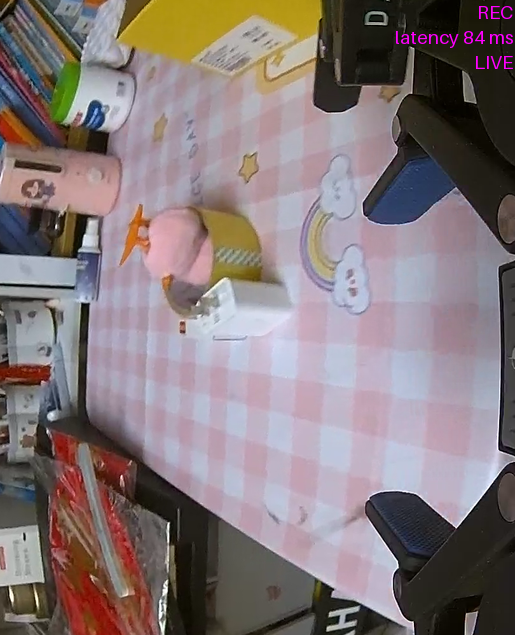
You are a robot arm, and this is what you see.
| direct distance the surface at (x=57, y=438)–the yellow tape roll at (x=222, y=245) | 38.6 centimeters |
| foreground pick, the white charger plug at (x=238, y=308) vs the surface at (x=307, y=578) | The white charger plug at (x=238, y=308) |
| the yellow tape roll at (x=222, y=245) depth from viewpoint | 34.7 centimeters |
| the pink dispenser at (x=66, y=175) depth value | 56.6 centimeters |
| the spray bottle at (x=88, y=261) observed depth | 63.5 centimeters |
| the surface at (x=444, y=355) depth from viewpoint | 24.0 centimeters |
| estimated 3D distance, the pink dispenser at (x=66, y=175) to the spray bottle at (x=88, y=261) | 12.8 centimeters |
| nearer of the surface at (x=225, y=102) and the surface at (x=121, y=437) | The surface at (x=225, y=102) |
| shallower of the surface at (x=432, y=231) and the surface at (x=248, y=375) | The surface at (x=432, y=231) |
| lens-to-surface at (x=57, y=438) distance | 56.9 centimeters |
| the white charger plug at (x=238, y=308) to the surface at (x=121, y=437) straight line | 34.5 centimeters |
